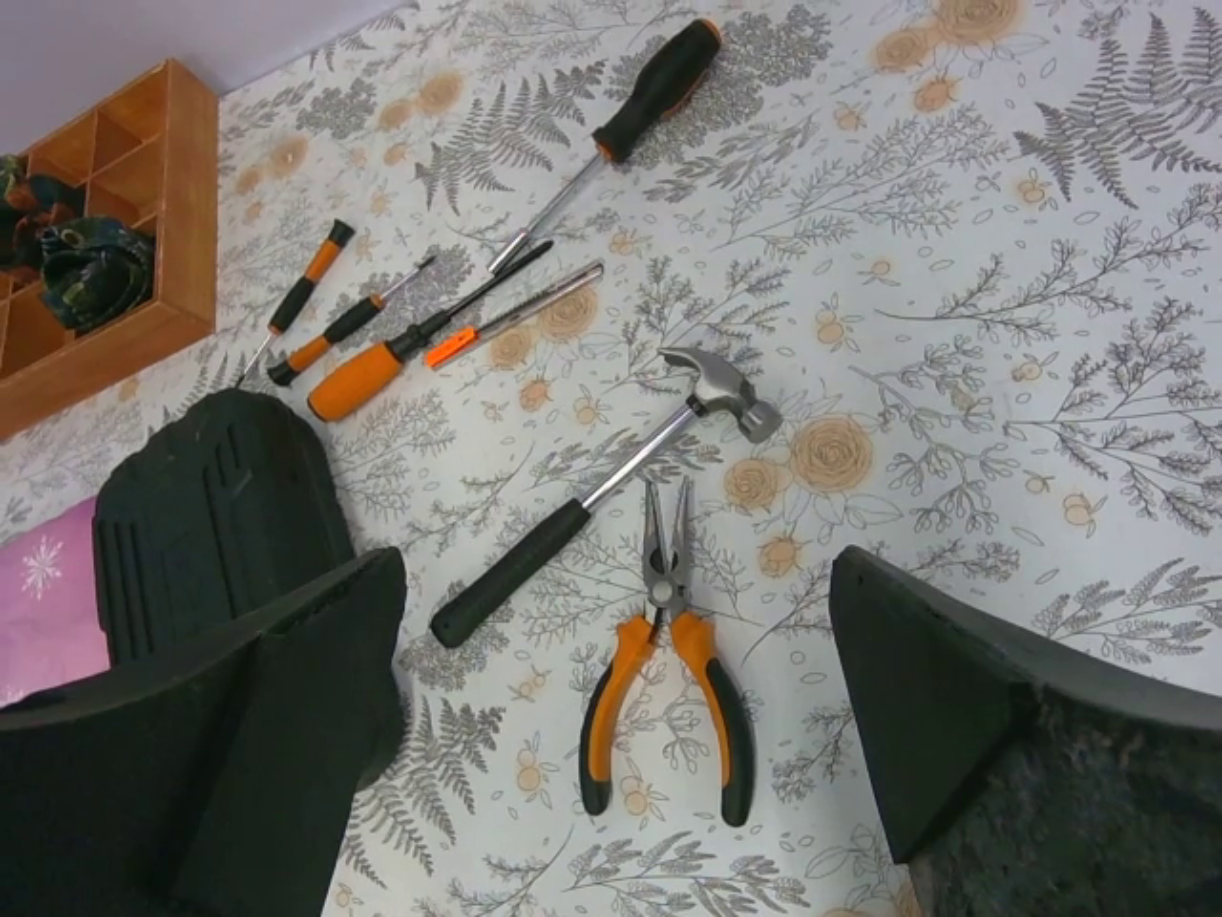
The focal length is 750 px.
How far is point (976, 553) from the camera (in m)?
0.327
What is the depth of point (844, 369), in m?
0.374
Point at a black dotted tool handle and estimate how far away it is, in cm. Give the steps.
Pixel: (468, 610)
Edges: (438, 639), (580, 505)
Size in the image = √((580 − 438)² + (639 − 505)²) = 195 px
Real size ≈ 10.5 cm
Distance = focal length × real size ÷ size in the image = 750 × 10.5 ÷ 195 = 40.4 cm
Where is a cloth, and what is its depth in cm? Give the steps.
Pixel: (96, 258)
Edges: (42, 274), (153, 274)
Size in the image = 153 − 42 = 111 px
Real size ≈ 8.0 cm
Distance = focal length × real size ÷ size in the image = 750 × 8.0 ÷ 111 = 54.1 cm
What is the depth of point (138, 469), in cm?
45.5
